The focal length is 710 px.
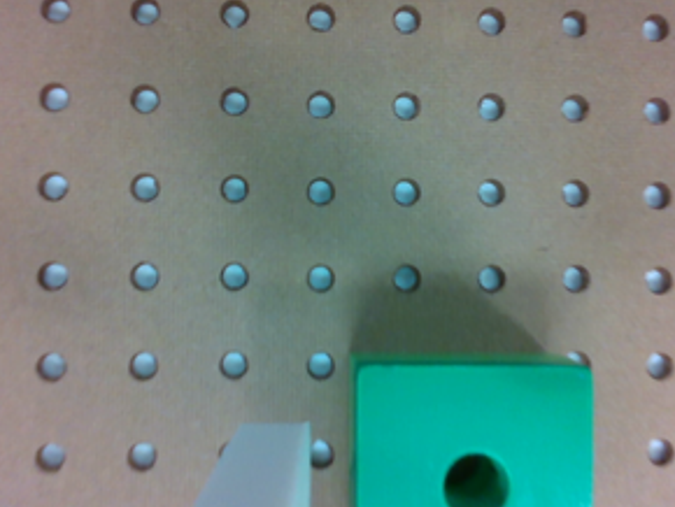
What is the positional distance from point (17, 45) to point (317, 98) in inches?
3.40

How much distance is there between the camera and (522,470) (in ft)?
0.584

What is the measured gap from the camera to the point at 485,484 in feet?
0.633

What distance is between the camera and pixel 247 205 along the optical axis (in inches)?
8.18

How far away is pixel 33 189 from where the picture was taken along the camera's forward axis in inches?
8.08

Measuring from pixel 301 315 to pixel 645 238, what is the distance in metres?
0.106

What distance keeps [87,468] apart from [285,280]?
3.01 inches

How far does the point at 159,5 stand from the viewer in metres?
0.209

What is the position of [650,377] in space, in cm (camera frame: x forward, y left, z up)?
(21.3, -9.3, -3.7)

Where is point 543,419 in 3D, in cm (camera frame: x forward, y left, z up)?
(17.9, -5.2, -4.2)

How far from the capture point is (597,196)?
8.43 inches

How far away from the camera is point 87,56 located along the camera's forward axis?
207mm

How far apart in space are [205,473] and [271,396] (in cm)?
2.8

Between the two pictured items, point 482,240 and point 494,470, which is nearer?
point 494,470

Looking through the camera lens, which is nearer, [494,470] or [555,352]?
[494,470]

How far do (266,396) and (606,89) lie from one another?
0.136m

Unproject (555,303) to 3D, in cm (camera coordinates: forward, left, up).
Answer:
(21.2, -6.5, -1.5)

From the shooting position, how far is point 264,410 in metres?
0.206

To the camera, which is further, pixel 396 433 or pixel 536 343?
pixel 536 343

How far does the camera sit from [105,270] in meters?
0.205

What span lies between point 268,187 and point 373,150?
0.033m
